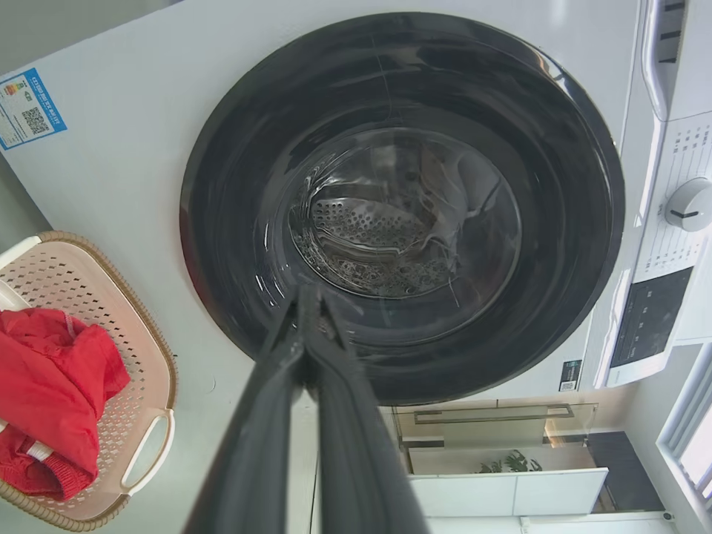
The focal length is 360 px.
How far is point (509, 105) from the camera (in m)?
0.318
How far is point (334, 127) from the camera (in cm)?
36.6
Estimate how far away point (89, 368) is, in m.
0.448
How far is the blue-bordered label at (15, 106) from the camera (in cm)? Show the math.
True size ≈ 6.7 cm
Endpoints: (3, 81), (32, 140)
Apparent size = √((32 − 3)² + (140 − 81)²) = 66 px
Distance = focal length × true size ÷ apparent size = 360 × 6.7 ÷ 66 = 36.5 cm
